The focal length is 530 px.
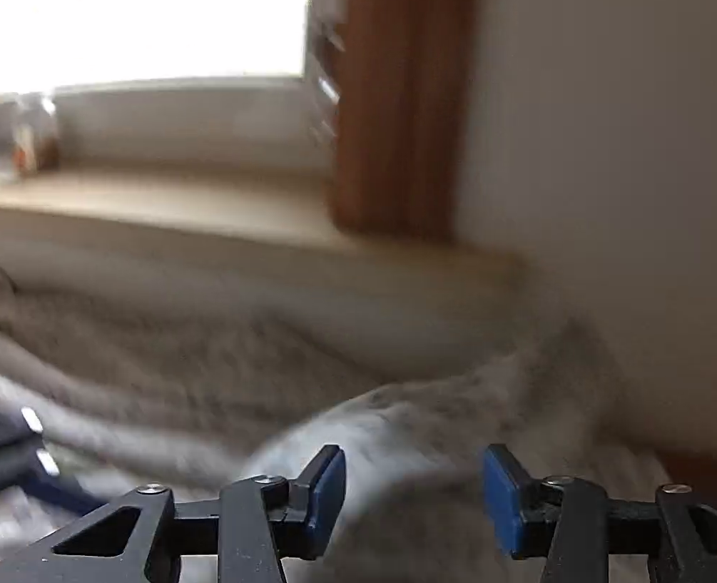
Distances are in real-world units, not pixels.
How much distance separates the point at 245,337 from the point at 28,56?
1.572ft

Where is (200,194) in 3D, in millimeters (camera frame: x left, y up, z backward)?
(111, 68, -357)

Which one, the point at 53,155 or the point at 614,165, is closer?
the point at 614,165

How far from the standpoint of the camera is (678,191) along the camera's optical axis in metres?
0.257

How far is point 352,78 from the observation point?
0.946 ft

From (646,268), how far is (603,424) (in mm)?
96

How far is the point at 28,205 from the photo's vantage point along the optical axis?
359mm

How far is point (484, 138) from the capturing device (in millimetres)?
281

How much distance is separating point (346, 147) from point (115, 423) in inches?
8.33

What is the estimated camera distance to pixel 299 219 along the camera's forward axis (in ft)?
1.050

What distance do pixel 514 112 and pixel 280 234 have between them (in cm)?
14.9

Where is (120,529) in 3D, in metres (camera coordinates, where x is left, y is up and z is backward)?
(0.037, -0.035, -0.069)

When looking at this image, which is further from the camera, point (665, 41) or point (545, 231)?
point (545, 231)

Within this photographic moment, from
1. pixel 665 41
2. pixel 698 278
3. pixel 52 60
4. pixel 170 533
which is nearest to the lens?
pixel 170 533

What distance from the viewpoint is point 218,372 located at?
320 mm

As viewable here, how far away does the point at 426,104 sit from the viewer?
0.279 m

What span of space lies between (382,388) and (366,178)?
0.399ft

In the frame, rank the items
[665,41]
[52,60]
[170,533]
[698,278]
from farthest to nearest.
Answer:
1. [52,60]
2. [698,278]
3. [665,41]
4. [170,533]

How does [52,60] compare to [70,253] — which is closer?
[70,253]

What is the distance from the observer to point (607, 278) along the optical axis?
291mm

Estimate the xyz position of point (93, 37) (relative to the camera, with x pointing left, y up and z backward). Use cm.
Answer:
(28.7, 27.2, -47.3)

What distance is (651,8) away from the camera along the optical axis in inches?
8.75

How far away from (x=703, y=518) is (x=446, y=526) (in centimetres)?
17.7
